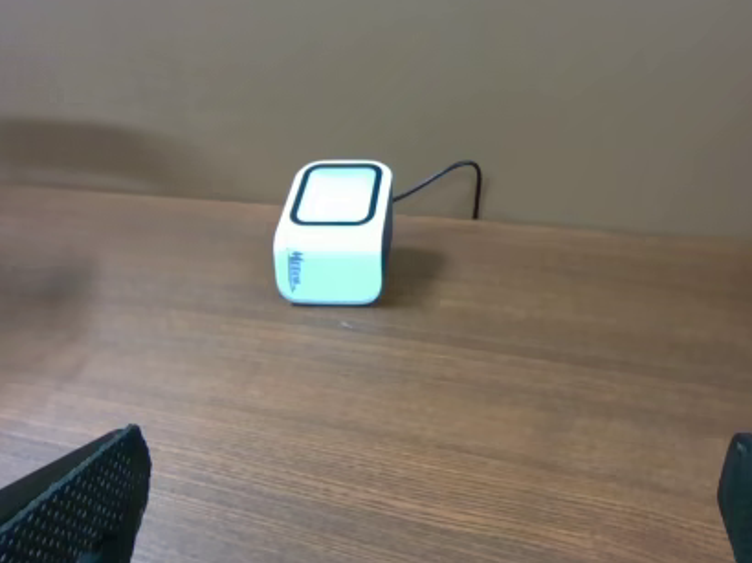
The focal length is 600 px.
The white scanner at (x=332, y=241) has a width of 0.09 m.
